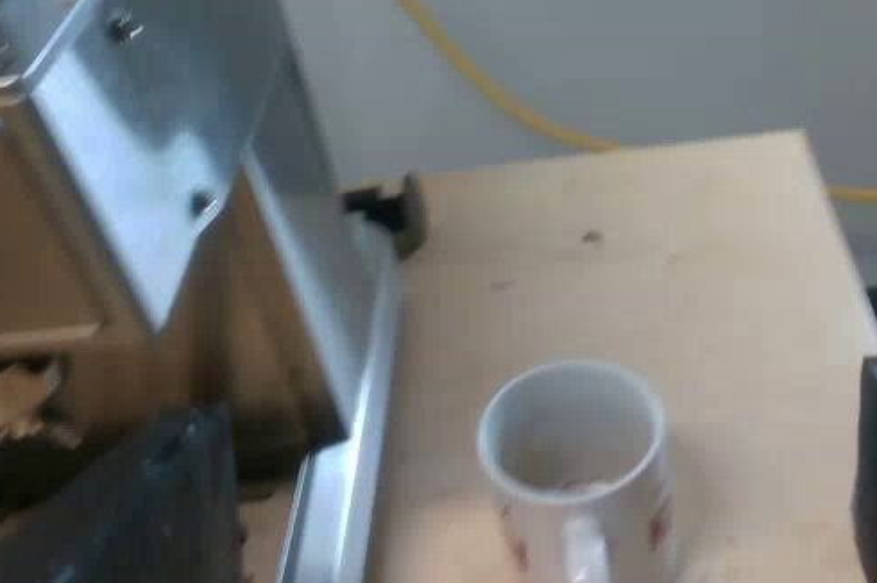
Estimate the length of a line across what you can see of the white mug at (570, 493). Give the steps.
Real size ≈ 7.8 cm
Endpoints: (498, 501), (672, 482)
Size in pixels = sqrt((672 - 498)^2 + (501 - 482)^2) = 175 px
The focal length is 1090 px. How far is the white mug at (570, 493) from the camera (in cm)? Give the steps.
Distance = focal length * real size / size in pixels = 1090 * 7.8 / 175 = 48.6 cm
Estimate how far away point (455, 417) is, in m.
0.621
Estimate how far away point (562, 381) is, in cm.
51.1
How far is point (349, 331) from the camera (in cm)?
57.6
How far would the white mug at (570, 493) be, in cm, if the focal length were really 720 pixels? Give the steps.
Distance = focal length * real size / size in pixels = 720 * 7.8 / 175 = 32.1 cm
